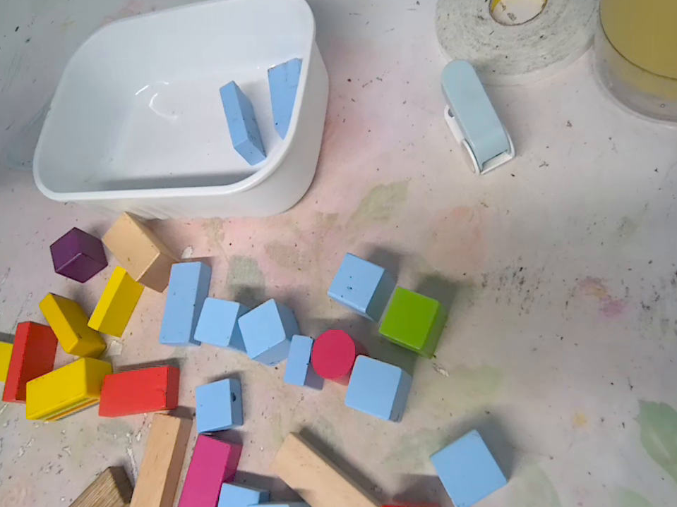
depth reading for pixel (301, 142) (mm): 343
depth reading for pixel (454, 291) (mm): 314
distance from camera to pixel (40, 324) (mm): 406
